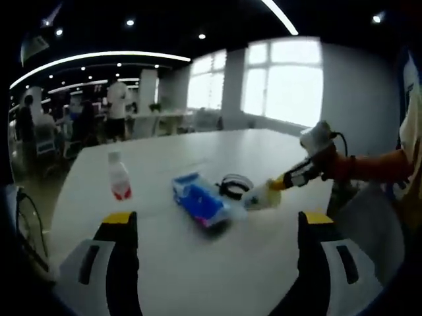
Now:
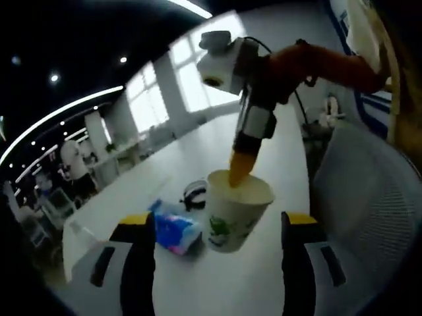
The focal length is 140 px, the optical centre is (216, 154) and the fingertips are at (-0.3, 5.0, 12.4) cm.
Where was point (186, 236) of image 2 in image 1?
[219, 214]
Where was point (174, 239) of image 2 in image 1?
[205, 213]
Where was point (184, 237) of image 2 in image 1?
[216, 214]
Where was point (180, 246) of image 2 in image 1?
[209, 220]
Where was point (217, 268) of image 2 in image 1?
[236, 250]
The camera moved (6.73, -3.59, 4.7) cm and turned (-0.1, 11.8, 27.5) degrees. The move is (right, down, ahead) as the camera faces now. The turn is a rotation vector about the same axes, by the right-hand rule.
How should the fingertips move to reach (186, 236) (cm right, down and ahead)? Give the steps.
Same point in image 1: (219, 214)
Lens distortion: too large to triangulate
Estimated depth ≈ 23.3 cm
Right of the camera ≈ -5.7 cm
Down from the camera ≈ 15.8 cm
Offset = (right, down, depth) − fingertips = (-5.7, 15.8, 23.3) − (-0.3, 5.0, 12.4) = (-5.4, 10.8, 10.9) cm
Between the fingers? no
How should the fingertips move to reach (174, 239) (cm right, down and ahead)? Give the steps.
Same point in image 1: (205, 213)
Lens distortion: too large to triangulate
Estimated depth ≈ 24.4 cm
Right of the camera ≈ -8.8 cm
Down from the camera ≈ 18.0 cm
Offset = (right, down, depth) − fingertips = (-8.8, 18.0, 24.4) − (-0.3, 5.0, 12.4) = (-8.5, 13.0, 12.0) cm
Between the fingers? no
